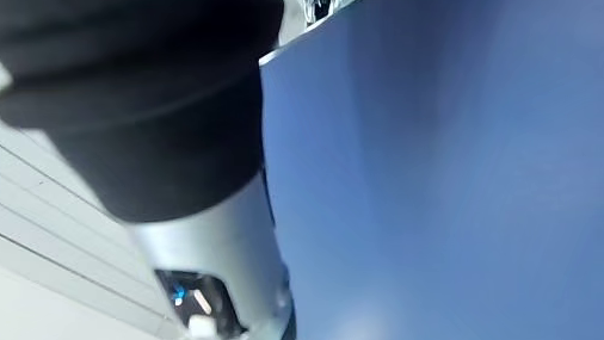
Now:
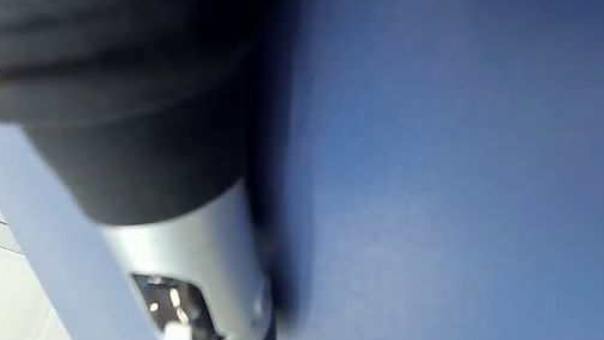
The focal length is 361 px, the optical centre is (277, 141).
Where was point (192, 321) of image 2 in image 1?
on the gripper
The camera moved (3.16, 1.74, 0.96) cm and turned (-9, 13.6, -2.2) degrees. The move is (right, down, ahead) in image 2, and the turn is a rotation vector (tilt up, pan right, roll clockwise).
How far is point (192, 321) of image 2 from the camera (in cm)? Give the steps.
Same point in image 1: it moves with the camera, so can't triangulate
Depth ≈ 7.1 cm
